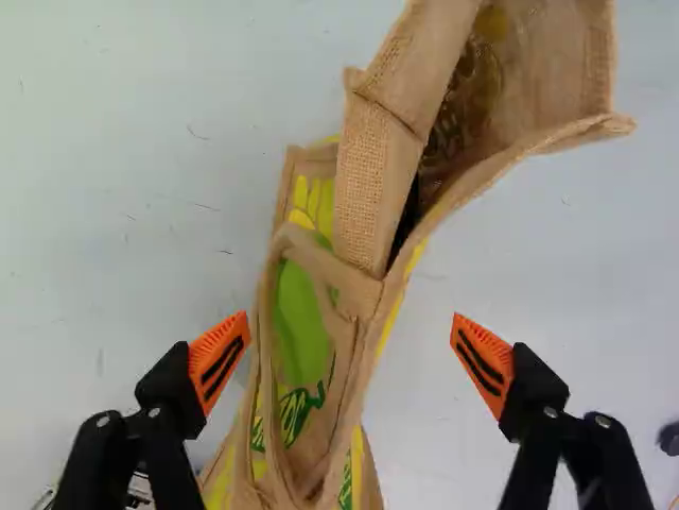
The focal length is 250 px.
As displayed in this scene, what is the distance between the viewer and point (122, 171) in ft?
1.178

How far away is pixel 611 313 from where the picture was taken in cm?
47.2

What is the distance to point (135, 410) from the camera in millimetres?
450

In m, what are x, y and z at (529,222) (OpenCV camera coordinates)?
(0.300, -0.070, 0.418)

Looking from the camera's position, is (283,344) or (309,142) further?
(309,142)

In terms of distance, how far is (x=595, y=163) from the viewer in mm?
402

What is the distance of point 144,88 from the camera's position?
1.106ft

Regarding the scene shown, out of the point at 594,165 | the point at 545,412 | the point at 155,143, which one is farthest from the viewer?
the point at 594,165

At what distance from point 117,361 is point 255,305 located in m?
0.265

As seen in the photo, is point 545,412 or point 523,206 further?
point 523,206

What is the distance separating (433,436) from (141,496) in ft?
1.734

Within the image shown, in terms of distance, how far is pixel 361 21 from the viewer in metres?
0.336

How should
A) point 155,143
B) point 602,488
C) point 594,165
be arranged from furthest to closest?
point 594,165
point 155,143
point 602,488

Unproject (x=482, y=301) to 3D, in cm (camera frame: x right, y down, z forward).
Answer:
(23.4, 6.4, 44.6)

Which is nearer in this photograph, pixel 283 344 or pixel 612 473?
pixel 612 473

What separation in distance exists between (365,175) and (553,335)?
55.4 centimetres

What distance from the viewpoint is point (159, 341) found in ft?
1.388

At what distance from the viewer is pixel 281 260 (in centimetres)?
33.2

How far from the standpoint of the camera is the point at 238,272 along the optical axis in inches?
15.92

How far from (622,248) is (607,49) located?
1.715ft

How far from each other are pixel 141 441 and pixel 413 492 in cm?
64.9

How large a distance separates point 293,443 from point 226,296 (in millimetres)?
291

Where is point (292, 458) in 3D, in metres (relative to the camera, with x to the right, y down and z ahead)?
(-0.039, 0.132, 0.172)
